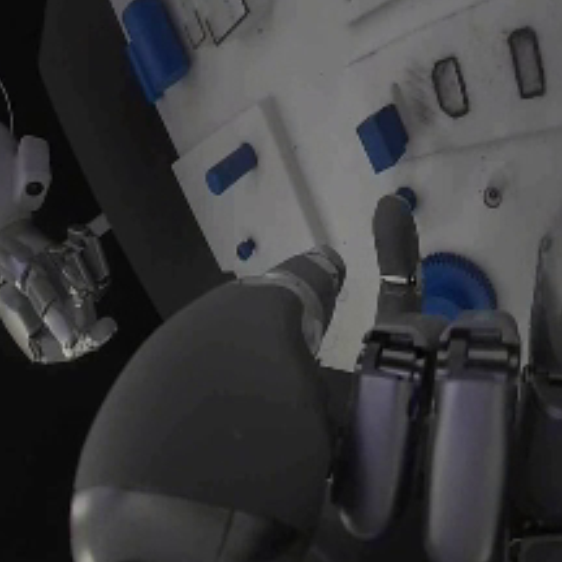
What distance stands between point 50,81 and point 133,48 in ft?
1.264

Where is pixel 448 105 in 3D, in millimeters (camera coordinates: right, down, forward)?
(77, -66, 146)

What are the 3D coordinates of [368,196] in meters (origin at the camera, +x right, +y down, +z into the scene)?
(0.054, -0.043, 0.217)

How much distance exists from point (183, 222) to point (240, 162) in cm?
20.2

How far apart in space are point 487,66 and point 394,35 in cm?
4.9

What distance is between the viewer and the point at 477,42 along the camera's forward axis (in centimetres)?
12.2

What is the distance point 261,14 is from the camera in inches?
7.46

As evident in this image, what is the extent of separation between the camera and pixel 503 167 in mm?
149

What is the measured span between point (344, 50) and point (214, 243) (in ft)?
0.691

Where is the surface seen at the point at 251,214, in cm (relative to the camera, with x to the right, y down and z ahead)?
(-2.4, -4.3, 28.5)

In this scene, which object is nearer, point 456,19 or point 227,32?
point 456,19

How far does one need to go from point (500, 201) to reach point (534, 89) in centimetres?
4.5

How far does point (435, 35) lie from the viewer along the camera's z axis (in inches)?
5.23

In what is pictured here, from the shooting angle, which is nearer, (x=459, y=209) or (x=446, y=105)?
(x=446, y=105)

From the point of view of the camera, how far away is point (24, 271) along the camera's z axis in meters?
0.294

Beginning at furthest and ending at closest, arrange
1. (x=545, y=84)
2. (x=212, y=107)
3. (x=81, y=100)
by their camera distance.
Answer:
(x=81, y=100)
(x=212, y=107)
(x=545, y=84)

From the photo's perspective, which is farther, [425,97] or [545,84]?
[425,97]

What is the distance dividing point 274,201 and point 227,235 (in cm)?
8.1

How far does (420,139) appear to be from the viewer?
16.5 centimetres

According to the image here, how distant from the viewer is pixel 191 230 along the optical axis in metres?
0.416

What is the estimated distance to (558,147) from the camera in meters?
0.124

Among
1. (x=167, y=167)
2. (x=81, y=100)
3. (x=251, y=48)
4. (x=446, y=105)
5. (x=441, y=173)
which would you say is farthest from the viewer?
(x=81, y=100)

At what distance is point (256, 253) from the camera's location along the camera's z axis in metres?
0.308
